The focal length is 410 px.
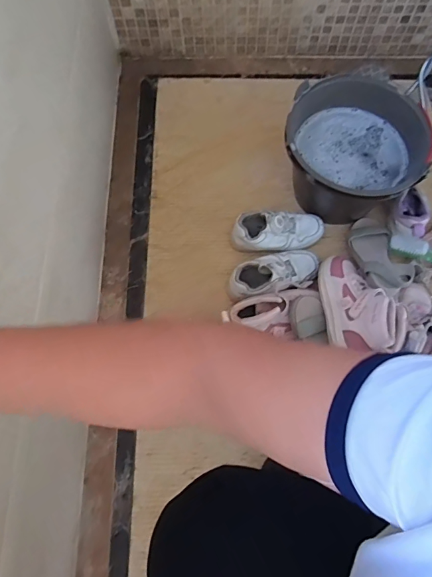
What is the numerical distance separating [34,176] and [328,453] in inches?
22.55

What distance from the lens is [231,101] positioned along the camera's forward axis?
1.011 meters

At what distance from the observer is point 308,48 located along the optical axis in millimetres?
1088

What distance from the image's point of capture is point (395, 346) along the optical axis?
705mm

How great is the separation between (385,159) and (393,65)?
513mm

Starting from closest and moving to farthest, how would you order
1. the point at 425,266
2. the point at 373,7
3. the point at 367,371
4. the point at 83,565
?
the point at 367,371 → the point at 83,565 → the point at 425,266 → the point at 373,7

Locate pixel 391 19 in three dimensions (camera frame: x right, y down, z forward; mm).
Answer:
(450, -690, 1003)

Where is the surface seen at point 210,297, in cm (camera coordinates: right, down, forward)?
(-1.2, 1.7, 86.9)

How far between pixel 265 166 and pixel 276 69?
0.335 m

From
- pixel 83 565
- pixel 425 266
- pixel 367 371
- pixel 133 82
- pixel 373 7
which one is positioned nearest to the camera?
pixel 367 371

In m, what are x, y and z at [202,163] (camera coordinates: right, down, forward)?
(-0.031, -0.306, 0.986)

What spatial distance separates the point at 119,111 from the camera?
1074mm

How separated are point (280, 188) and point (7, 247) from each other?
2.025 ft

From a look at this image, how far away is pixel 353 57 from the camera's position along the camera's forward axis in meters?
1.118

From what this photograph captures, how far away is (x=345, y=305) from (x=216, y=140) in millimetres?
523

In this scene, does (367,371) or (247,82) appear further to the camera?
(247,82)

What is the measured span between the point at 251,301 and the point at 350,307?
182mm

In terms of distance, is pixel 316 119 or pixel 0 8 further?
pixel 316 119

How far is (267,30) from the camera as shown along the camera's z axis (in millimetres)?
1039

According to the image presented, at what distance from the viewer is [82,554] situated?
0.750 m

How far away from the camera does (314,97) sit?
82.5cm

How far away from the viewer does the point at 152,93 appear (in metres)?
1.080

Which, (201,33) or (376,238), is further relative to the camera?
(201,33)
